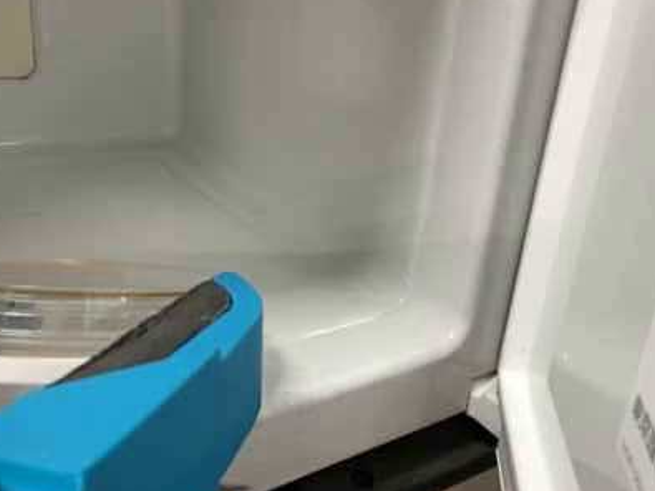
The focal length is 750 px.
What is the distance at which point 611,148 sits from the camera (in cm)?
19.4

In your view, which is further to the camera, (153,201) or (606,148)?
(153,201)

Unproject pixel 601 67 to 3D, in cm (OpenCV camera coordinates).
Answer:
(7.3, -4.8, 19.7)

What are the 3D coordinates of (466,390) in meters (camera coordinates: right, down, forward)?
(0.053, 0.055, 0.287)

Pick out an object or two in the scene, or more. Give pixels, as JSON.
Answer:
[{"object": "clear petri dish", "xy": [14, 314]}]

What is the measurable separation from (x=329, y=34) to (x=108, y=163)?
0.167 metres

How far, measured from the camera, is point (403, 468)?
27.8 cm

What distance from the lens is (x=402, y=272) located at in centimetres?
29.4

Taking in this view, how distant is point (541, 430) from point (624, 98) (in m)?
0.094

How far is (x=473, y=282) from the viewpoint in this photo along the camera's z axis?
0.266 meters

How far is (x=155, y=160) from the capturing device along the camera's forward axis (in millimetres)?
431

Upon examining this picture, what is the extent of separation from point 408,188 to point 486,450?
0.105 m

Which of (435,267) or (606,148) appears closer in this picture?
(606,148)

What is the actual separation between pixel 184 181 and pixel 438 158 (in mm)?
184

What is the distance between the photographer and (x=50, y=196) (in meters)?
0.369

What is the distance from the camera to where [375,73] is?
291 millimetres

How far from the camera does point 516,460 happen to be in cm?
20.4
